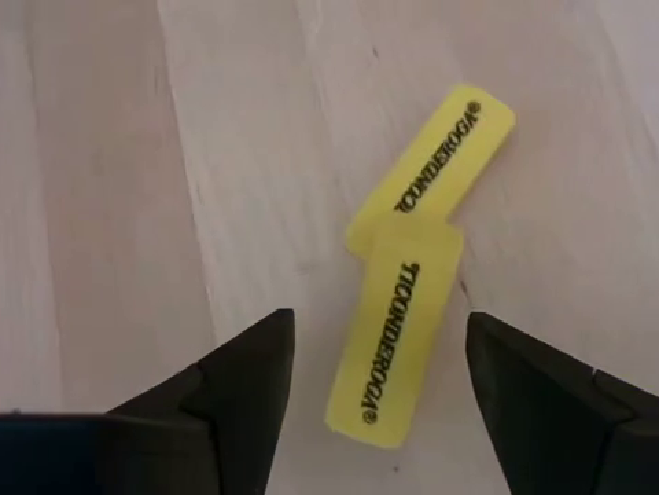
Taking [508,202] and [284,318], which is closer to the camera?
[284,318]

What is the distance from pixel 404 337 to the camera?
0.380 ft

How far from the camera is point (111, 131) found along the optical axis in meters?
0.15

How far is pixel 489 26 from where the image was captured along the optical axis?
0.14 meters

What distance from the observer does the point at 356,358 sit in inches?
4.59

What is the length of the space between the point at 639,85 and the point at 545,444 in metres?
0.12

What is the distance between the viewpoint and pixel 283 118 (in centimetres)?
14.5

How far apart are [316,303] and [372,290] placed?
0.02 meters

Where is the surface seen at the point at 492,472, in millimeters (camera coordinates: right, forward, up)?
(44, 117, -60)

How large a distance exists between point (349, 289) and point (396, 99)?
0.06 metres

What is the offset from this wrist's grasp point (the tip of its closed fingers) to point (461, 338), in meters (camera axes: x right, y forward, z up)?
(0.025, 0.016, -0.006)

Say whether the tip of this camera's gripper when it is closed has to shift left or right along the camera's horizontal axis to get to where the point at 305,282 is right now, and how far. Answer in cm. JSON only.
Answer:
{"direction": "left", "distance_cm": 1.9}

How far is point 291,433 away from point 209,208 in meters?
0.07

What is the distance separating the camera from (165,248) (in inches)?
5.51

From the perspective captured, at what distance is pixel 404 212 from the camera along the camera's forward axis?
12.3 cm

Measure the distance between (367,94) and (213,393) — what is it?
0.364 feet

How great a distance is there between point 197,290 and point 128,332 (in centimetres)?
2.4

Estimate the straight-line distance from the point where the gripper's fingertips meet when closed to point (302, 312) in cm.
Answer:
3.0

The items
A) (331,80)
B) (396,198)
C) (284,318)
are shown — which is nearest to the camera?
(284,318)

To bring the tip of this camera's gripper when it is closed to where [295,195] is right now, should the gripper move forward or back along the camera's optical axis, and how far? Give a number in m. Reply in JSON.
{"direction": "forward", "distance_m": 0.030}

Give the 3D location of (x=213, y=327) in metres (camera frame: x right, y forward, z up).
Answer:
(-0.035, 0.133, -0.024)

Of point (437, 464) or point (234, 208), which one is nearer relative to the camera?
point (437, 464)

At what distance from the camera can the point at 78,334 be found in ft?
0.45

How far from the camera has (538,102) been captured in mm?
138

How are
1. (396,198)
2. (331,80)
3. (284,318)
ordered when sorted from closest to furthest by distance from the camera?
(284,318)
(396,198)
(331,80)

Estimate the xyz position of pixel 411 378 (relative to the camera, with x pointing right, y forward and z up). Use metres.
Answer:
(0.021, 0.115, -0.034)
